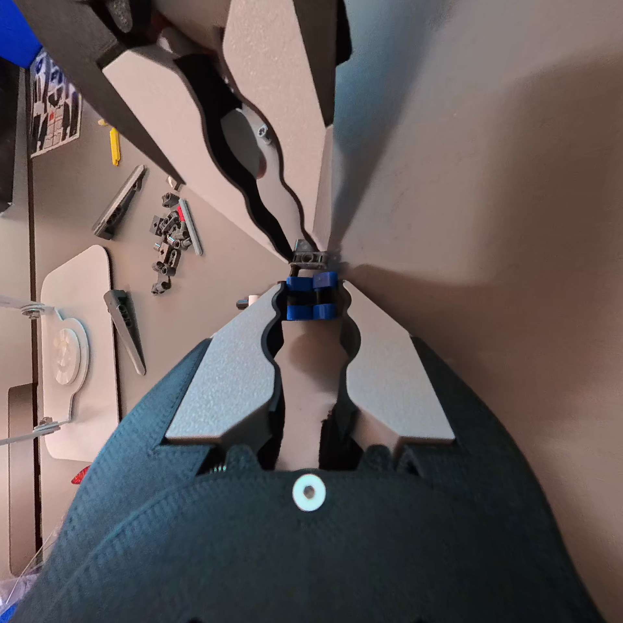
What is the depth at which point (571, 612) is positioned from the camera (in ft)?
0.13

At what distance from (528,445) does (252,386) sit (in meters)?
0.12

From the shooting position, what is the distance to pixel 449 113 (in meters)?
0.13

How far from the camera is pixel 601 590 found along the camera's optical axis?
0.10 m

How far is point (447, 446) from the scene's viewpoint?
2.40 inches

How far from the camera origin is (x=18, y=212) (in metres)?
0.41

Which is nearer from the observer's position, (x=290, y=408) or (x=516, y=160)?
(x=516, y=160)

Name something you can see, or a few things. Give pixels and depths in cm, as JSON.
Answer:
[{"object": "grey connector", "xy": [308, 258], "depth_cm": 15.3}, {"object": "white mat", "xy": [97, 409], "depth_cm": 26.9}, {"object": "sticker sheet", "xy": [54, 107], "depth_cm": 36.0}]

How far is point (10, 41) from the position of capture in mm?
373

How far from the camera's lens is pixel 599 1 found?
0.11m

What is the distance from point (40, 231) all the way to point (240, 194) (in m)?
0.43

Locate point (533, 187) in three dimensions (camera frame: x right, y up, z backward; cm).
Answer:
(9.7, 5.5, -11.5)

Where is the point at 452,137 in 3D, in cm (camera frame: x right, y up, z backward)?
(7.0, 8.7, -13.0)

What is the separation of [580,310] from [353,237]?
0.10 m

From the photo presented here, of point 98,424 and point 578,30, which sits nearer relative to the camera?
point 578,30

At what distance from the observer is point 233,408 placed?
2.71 inches

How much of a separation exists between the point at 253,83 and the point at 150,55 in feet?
0.11
